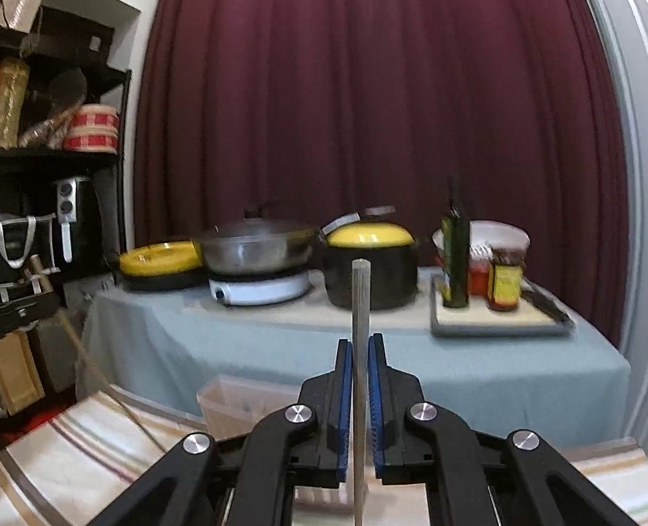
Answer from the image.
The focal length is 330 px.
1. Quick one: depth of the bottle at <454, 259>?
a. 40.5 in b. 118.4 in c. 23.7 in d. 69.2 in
c
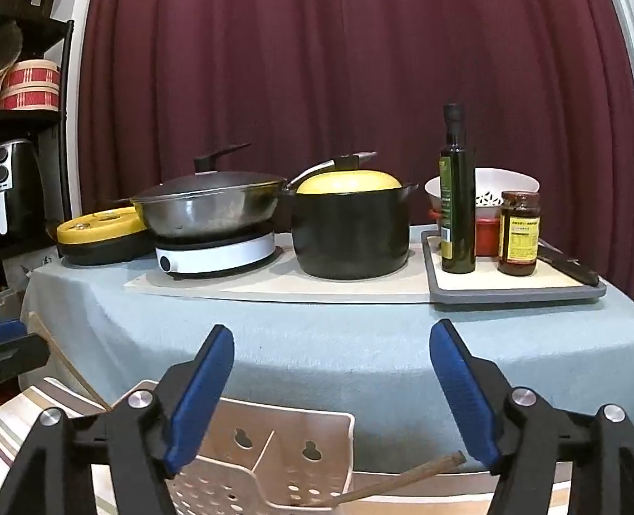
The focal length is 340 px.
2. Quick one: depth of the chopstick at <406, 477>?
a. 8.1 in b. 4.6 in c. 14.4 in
b
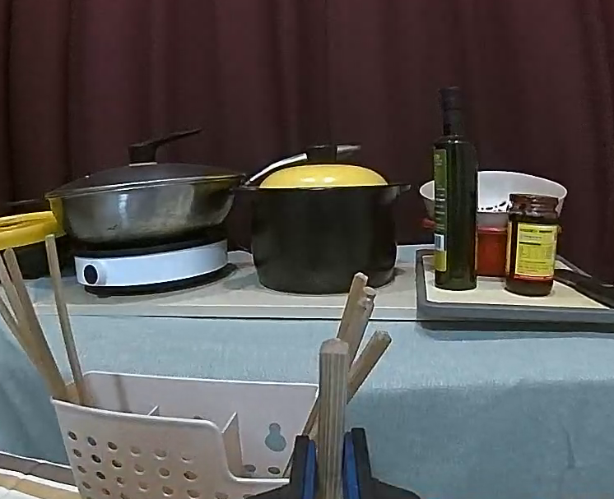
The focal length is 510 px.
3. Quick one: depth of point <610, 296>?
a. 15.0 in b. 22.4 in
b
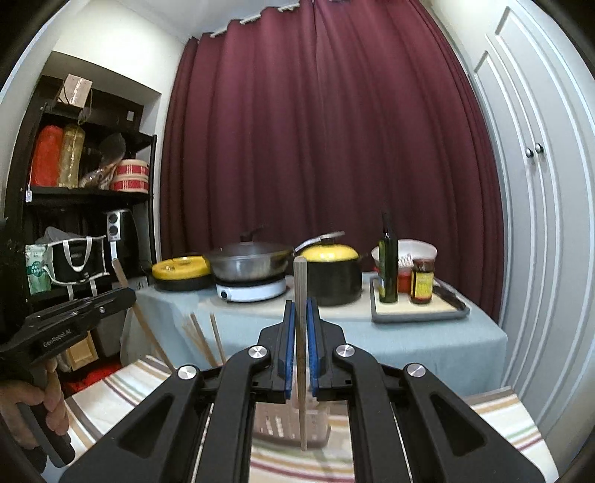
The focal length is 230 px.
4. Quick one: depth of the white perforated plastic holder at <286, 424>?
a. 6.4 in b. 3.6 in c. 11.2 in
c
